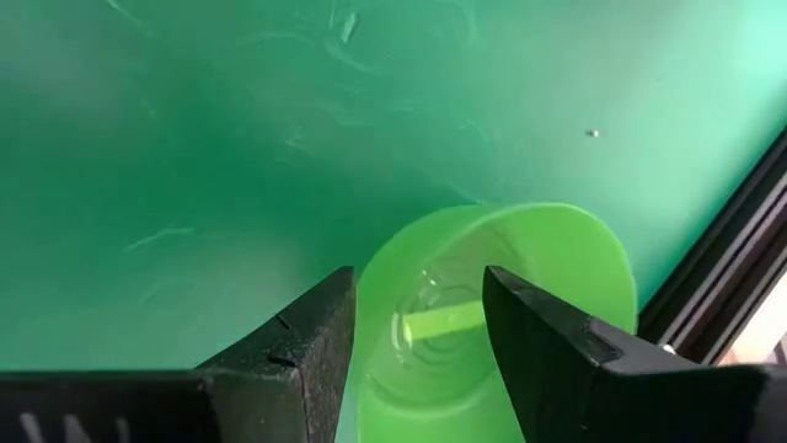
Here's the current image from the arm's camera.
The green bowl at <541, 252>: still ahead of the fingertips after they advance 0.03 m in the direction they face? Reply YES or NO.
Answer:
YES
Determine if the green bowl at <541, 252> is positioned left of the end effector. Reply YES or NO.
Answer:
NO
